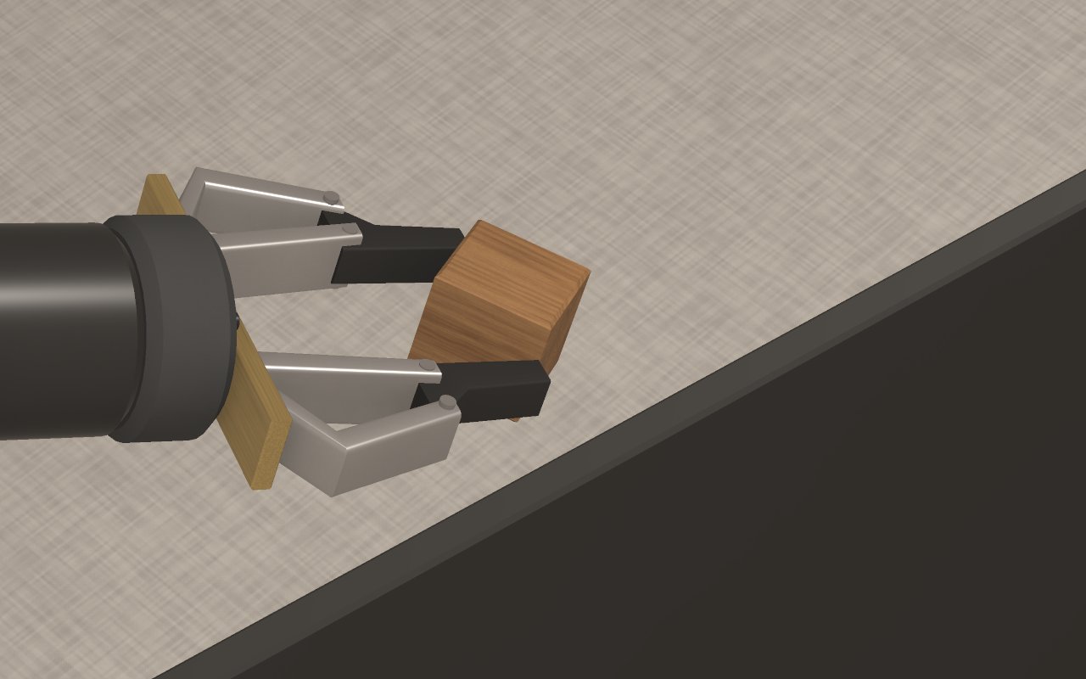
Operator: how far is it the surface at <89, 210> to the cube near <500, 302>
No need to be exact.
Robot: As the crow flies, the surface at <89, 210> to the cube near <500, 302> is 45 cm.
Operator: How far into the scene is the surface at <89, 210>, counting from the camera? No need to be exact.
Robot: The depth at the surface at <89, 210> is 137 cm.
Operator: farther from camera: the surface at <537, 393> or the surface at <294, 635>?
Robot: Between the surface at <537, 393> and the surface at <294, 635>, the object deeper in the scene is the surface at <537, 393>.
